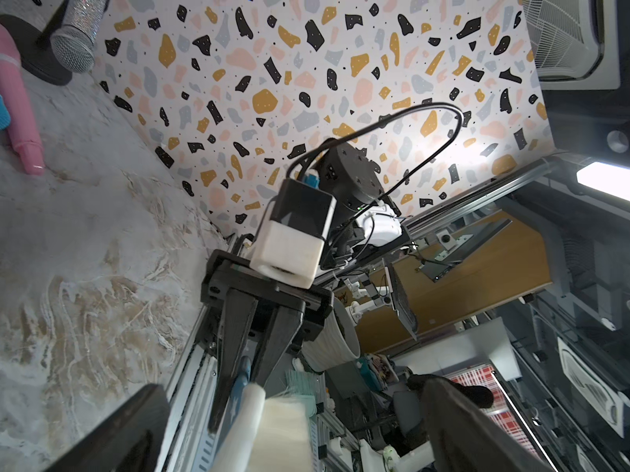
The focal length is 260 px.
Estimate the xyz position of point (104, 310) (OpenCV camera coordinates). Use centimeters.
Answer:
(-31.7, 10.5, 37.3)

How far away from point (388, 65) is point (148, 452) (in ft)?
2.728

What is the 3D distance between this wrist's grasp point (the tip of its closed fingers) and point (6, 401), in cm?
36.1

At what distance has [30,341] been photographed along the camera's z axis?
0.282 meters

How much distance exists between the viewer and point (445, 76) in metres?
0.745

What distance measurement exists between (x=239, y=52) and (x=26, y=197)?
53.7cm

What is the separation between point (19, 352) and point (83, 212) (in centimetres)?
22.2

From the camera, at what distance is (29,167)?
0.354 metres

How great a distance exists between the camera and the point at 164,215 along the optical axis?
587 millimetres

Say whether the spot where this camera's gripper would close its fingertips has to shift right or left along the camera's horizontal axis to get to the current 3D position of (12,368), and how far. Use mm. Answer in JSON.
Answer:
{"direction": "left", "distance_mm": 322}

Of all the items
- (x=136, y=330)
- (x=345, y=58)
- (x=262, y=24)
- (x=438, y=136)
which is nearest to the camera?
(x=136, y=330)

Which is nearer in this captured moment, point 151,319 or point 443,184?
point 151,319

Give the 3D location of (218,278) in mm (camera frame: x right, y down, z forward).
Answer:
(-69, 28, 182)

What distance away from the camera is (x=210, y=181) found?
0.790m

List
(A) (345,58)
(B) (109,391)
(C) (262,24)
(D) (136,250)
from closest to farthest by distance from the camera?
(B) (109,391), (D) (136,250), (C) (262,24), (A) (345,58)

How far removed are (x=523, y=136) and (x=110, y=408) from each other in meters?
1.130

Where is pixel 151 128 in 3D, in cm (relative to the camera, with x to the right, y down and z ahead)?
(-45.3, -27.7, 70.9)

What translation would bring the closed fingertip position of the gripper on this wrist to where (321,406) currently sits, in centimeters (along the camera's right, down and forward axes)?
(2.2, 42.6, 68.9)

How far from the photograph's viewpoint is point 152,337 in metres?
0.424

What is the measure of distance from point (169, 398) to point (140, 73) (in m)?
0.709

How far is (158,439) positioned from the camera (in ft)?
0.267

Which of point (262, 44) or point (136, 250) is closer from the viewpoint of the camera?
point (136, 250)

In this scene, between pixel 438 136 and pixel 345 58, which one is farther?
pixel 438 136

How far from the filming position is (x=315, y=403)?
76.7cm

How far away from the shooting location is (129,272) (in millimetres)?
442

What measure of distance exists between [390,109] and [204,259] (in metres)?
0.628

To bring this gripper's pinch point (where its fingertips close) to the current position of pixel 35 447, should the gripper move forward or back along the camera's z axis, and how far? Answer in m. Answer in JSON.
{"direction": "forward", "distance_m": 0.154}
